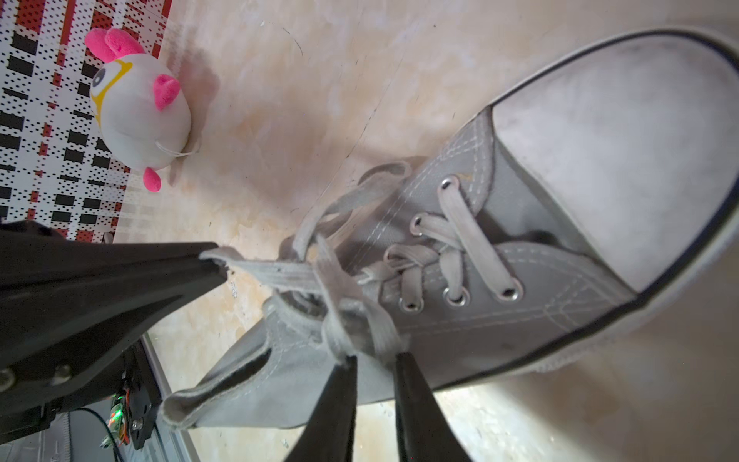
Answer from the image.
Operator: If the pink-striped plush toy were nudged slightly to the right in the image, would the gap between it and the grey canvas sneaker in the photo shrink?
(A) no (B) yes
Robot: (B)
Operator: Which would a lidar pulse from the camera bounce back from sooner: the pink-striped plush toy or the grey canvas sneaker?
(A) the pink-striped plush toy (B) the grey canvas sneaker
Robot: (B)
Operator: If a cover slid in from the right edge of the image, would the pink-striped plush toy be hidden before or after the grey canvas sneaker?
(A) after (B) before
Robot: (A)
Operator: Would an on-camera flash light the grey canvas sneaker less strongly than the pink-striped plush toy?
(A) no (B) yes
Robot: (A)
